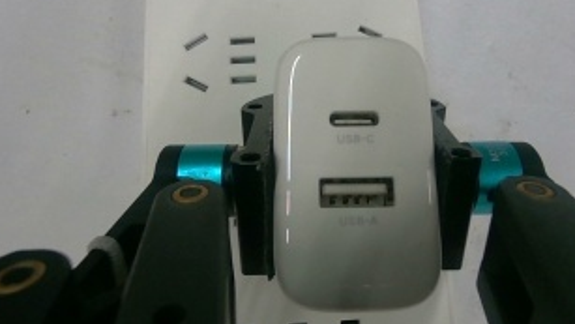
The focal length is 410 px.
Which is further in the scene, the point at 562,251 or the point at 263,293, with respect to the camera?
the point at 263,293

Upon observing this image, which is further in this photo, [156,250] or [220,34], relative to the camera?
[220,34]

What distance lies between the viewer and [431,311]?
0.11 meters

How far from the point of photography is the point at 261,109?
108mm

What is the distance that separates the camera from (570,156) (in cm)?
14.3

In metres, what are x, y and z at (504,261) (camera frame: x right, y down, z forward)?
(0.039, 0.018, 0.071)

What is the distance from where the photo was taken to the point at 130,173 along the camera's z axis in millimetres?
149

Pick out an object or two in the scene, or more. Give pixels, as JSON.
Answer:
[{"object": "charger", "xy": [353, 171]}]

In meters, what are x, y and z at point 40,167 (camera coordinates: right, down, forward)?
(-0.090, 0.002, 0.151)

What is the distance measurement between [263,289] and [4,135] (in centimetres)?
11.6

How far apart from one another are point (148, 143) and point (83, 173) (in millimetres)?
46

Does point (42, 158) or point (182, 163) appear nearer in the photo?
point (182, 163)

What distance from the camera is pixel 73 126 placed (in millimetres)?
153

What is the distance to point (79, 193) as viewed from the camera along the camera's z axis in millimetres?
149

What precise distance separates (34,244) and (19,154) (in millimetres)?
34

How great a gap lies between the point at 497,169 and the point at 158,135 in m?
0.09

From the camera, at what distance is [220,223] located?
70 millimetres

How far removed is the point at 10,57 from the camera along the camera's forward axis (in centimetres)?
15.9
